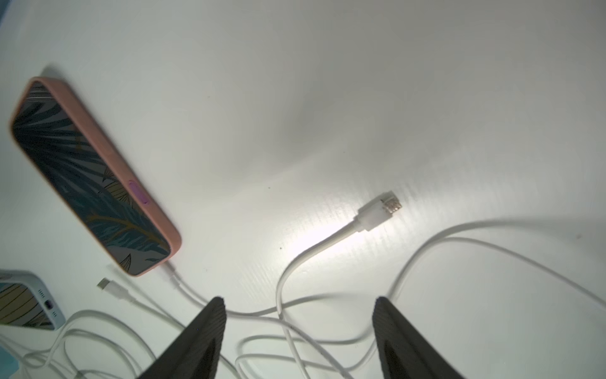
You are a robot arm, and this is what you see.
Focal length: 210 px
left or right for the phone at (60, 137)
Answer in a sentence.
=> To center on the phone at (60, 137), the arm must translate left.
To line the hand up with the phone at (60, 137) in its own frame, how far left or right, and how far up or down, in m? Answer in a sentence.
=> The alignment correction needed for the phone at (60, 137) in the gripper frame is 0.18 m to the left and 0.05 m up.
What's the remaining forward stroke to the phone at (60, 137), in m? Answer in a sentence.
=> The along-axis distance from the fingertips to the phone at (60, 137) works out to 0.09 m.
